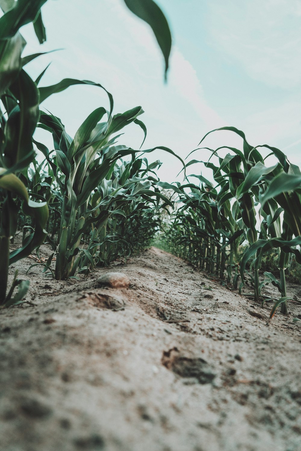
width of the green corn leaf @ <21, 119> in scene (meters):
0.060
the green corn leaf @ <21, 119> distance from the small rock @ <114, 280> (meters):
0.422
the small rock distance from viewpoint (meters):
0.753
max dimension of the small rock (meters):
0.084
